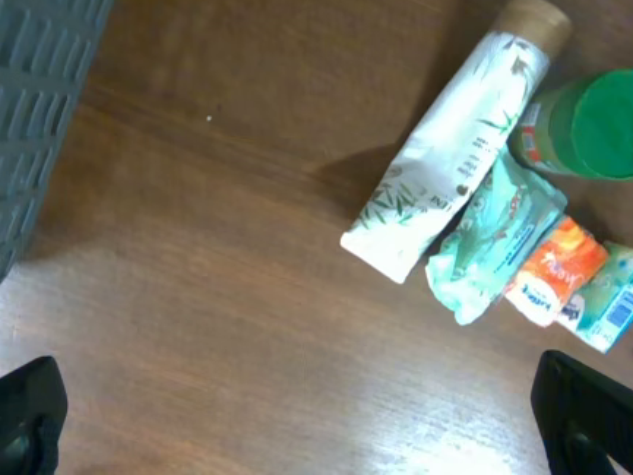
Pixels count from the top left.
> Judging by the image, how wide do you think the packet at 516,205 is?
5cm
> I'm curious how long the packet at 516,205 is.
12cm
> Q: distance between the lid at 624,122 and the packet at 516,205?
8cm
